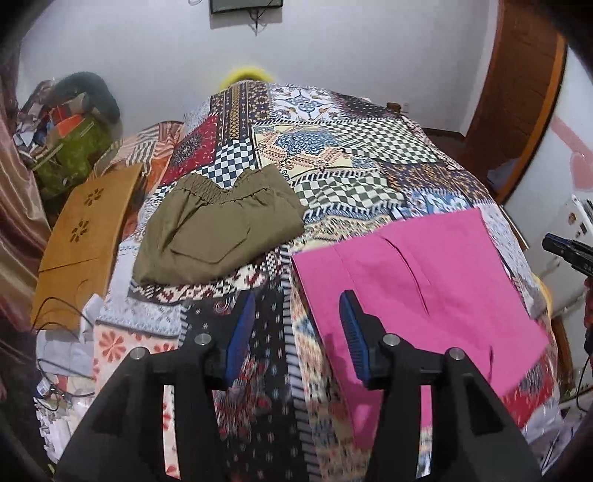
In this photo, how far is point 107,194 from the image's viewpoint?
47.4 centimetres

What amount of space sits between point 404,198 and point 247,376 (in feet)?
1.10

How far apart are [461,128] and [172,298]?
2737 mm

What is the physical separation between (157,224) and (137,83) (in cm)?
137.4

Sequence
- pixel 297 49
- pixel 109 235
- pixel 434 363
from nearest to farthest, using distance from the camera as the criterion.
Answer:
pixel 434 363 → pixel 109 235 → pixel 297 49

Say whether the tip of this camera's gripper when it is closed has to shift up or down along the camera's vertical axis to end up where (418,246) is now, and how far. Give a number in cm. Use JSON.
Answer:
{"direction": "up", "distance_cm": 2.6}

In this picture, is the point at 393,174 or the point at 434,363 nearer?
the point at 434,363

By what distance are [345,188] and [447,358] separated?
31.8cm

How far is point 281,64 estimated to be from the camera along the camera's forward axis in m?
1.11

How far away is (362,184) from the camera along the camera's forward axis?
36.9cm

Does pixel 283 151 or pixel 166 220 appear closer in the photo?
pixel 166 220

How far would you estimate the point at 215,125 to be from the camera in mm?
517

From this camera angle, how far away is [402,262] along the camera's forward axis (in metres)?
0.22

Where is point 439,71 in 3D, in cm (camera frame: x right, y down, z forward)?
(118.2, -139.8, 122.7)

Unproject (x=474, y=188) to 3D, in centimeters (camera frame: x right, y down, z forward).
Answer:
(39.6, -11.2, 38.8)

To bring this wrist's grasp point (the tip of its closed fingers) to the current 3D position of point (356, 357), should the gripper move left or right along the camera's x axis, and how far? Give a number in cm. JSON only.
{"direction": "right", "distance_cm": 2.3}

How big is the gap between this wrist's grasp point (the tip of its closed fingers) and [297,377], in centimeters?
8.5

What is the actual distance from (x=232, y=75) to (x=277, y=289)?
1412mm

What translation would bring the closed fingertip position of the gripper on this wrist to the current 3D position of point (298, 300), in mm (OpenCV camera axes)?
(1, 25, 86)

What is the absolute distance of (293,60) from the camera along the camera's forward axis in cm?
111.0

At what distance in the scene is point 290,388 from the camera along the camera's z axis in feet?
0.51

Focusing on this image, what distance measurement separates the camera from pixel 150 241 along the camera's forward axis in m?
0.27

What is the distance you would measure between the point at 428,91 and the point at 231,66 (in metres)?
1.57

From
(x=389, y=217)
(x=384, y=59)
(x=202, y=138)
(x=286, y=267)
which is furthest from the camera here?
(x=384, y=59)

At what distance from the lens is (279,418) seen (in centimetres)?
14.0

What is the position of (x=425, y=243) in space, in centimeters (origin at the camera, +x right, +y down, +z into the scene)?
(15.7, 0.5, 24.8)

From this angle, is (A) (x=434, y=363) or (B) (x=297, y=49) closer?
(A) (x=434, y=363)
